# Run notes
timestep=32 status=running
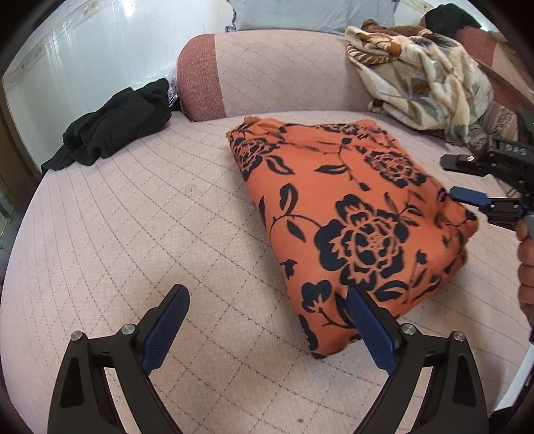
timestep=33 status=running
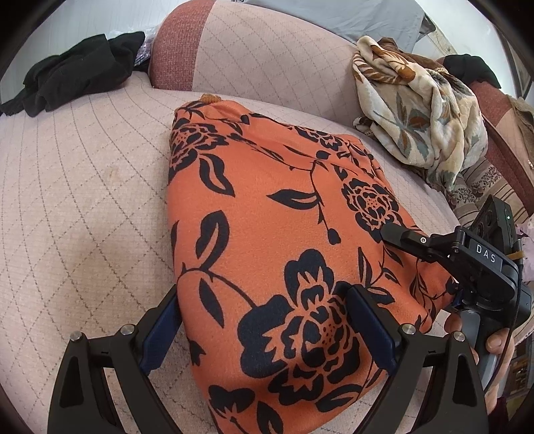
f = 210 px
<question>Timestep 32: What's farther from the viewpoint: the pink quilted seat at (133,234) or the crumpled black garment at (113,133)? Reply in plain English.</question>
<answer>That would be the crumpled black garment.</answer>
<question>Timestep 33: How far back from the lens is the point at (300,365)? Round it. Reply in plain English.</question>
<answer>Somewhere near 8 centimeters.</answer>
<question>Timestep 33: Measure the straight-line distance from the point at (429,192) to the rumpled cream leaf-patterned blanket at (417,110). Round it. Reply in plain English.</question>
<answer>Best guess: 23 centimeters.</answer>
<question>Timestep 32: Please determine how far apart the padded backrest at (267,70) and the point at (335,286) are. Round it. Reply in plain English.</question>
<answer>It comes to 42 centimeters.</answer>
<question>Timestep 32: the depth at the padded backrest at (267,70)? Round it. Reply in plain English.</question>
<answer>Approximately 33 centimeters.</answer>
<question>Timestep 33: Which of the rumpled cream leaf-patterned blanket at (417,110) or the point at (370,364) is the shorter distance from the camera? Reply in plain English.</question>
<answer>The point at (370,364) is nearer.</answer>
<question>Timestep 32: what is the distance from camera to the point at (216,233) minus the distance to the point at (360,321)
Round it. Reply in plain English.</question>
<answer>Around 10 centimeters deeper.</answer>
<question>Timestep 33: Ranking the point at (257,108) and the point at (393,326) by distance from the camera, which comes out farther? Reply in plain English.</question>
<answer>The point at (257,108), I'd say.</answer>
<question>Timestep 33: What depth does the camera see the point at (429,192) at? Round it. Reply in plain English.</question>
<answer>It's 41 centimeters away.</answer>
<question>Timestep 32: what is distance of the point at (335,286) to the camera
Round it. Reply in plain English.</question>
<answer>The depth is 12 centimeters.</answer>
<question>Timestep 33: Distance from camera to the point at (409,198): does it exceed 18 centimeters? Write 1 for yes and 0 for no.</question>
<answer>1</answer>
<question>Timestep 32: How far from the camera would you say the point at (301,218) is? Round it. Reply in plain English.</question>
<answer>Estimated at 14 centimeters.</answer>
